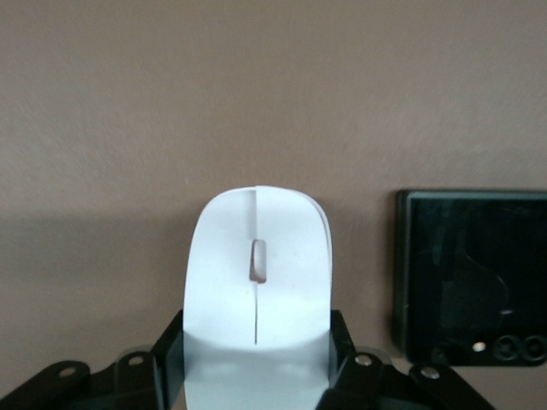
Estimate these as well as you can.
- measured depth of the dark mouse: Not found
